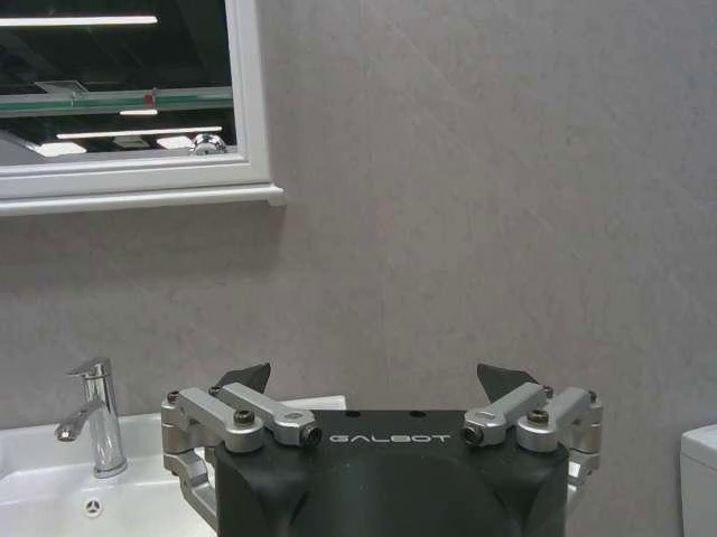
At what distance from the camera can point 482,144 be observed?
0.838 meters

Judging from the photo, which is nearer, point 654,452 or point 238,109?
point 238,109

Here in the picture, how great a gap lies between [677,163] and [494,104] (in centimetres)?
39.8

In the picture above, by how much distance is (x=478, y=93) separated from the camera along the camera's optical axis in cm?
83.5

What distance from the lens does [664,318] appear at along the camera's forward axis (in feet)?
2.901

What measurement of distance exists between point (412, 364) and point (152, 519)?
0.496m

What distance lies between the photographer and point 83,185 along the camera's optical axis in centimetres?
66.1

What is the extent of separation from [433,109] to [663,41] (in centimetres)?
49.3

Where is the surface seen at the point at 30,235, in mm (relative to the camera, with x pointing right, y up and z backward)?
(-563, 63, -759)

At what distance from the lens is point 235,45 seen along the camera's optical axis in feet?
2.237

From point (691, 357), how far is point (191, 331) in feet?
3.271

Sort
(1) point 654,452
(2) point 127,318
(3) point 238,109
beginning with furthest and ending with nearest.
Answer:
(1) point 654,452 → (2) point 127,318 → (3) point 238,109

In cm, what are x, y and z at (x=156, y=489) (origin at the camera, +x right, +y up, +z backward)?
(-30.4, -33.8, -67.1)

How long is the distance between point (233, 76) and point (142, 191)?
229mm

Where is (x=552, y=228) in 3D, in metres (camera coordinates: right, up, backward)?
(0.392, 0.084, -0.857)

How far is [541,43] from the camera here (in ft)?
2.770

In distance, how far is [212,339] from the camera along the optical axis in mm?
798

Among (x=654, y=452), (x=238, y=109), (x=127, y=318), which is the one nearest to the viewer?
(x=238, y=109)

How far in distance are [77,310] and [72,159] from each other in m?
0.264

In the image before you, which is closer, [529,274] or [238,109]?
[238,109]

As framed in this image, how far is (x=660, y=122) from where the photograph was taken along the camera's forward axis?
0.871 m

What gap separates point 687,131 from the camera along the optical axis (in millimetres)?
877
